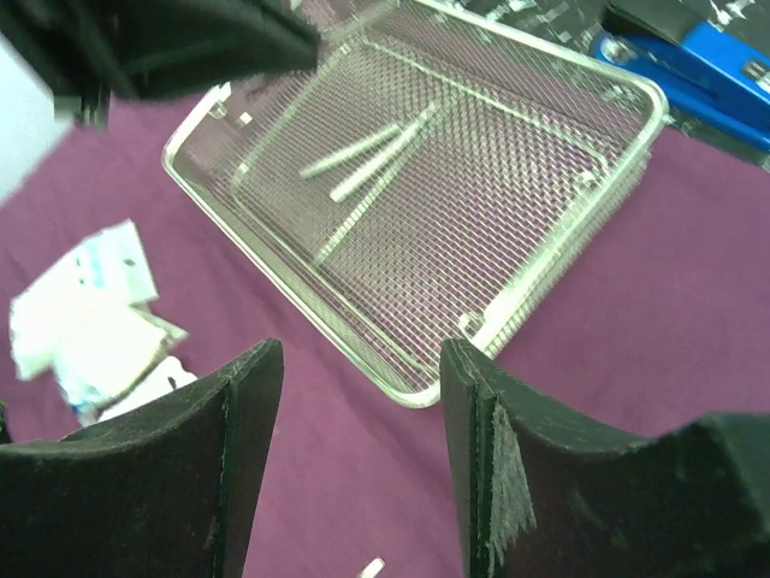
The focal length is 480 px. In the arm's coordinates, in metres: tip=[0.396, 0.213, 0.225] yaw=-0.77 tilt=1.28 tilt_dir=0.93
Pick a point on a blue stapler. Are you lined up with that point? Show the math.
Blue stapler: at (712, 77)
Going straight down, the gripper lands at: (482, 417)
Error right in the image ≈ 0.175 m
Error up in the image ≈ 0.200 m
Image right, in the arm's axes = (cos(yaw), sin(yaw)) = (cos(-0.77), sin(-0.77)) = (0.718, -0.696)
Image up, in the arm's axes = (-sin(yaw), cos(yaw)) = (0.696, 0.718)
Move = error right × image right + error up × image up = 0.175 × (0.718, -0.696) + 0.200 × (0.696, 0.718) = (0.265, 0.022) m
Goal = tip + move = (0.396, 0.213) + (0.265, 0.022) = (0.661, 0.235) m
Length of the move = √(0.265² + 0.022²) = 0.266 m
Lined up (within 0.02 m)? 0.266 ≥ 0.02, so no
